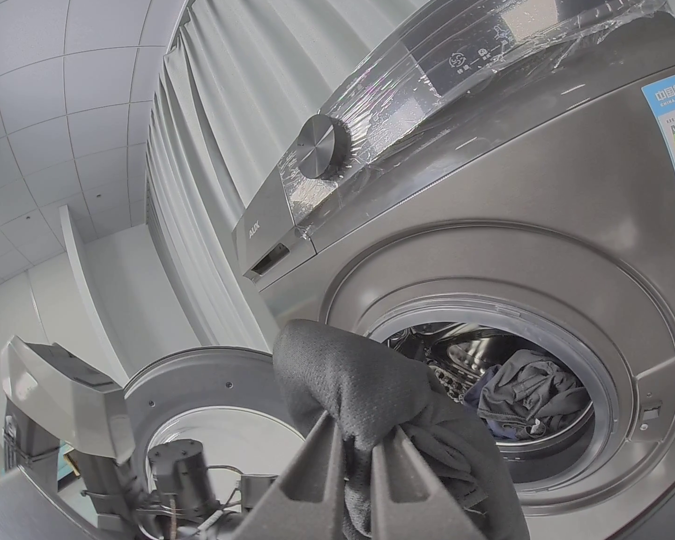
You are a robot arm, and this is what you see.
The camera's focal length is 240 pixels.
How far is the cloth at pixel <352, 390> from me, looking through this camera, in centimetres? 7 centimetres
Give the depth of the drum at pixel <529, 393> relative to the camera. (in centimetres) 29 centimetres
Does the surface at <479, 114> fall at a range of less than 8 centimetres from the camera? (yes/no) No
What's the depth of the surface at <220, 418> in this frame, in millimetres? 303 millimetres
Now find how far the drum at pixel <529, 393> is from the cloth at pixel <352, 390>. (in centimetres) 40 centimetres
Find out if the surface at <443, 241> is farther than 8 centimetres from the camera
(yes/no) Yes
